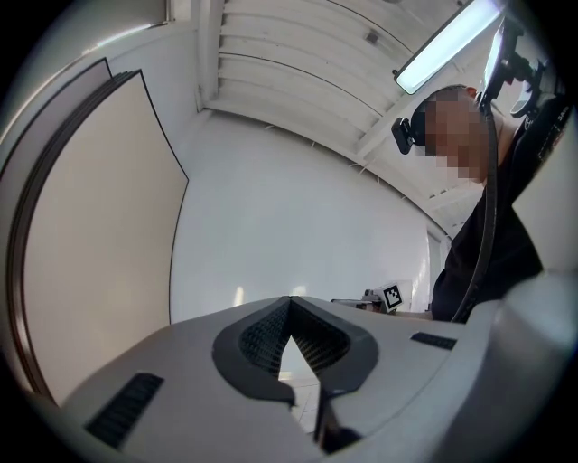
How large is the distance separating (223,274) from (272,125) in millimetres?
1756

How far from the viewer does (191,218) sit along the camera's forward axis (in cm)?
95.5

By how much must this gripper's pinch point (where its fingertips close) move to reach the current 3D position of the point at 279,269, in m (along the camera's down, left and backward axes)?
(0.258, 0.090, -0.979)

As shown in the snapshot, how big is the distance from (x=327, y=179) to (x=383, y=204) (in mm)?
1001

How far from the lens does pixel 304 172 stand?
4.707 ft

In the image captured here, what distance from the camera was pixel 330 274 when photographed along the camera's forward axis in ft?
4.000

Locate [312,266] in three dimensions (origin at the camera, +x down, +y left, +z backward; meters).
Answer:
(0.316, -0.208, -1.185)

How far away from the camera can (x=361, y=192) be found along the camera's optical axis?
1664 millimetres

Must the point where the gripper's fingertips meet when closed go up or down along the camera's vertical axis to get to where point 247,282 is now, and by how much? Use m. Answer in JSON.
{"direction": "down", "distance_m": 0.342}

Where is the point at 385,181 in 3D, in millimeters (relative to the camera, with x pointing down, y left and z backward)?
(-847, -1628, -1975)

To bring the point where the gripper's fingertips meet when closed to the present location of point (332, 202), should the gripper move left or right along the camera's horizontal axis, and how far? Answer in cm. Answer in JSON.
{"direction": "right", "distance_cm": 46.8}

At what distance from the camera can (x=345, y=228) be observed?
1411mm

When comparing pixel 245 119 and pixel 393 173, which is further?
pixel 393 173

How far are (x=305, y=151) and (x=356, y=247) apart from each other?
127.9cm

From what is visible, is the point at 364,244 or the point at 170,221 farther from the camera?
the point at 364,244

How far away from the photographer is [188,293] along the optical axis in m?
0.818

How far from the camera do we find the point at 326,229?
1.327m

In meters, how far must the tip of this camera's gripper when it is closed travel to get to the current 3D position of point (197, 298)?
1.089

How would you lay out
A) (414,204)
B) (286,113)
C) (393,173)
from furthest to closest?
(414,204), (393,173), (286,113)

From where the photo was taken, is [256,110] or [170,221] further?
[256,110]

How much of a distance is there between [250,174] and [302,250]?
861 millimetres

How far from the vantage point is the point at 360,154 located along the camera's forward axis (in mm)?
1482

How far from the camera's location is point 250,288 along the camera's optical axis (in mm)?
981

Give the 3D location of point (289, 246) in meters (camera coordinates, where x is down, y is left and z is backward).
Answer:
(0.133, 0.001, -1.165)

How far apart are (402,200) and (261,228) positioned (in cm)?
252.8

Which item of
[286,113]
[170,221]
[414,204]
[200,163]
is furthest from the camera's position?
[414,204]

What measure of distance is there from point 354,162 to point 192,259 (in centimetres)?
220.5
